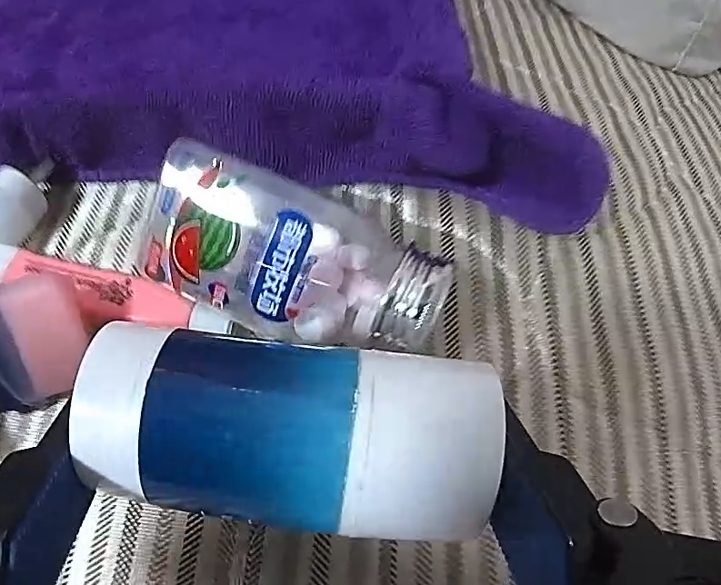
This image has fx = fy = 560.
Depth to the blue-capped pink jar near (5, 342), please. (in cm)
12.0 cm

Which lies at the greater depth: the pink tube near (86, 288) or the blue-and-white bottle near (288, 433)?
the pink tube

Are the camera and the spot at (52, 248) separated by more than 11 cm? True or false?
true

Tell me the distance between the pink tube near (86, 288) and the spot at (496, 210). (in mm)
129 mm

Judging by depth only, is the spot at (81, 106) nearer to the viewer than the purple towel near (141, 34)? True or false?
true

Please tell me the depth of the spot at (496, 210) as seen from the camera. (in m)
0.177 m

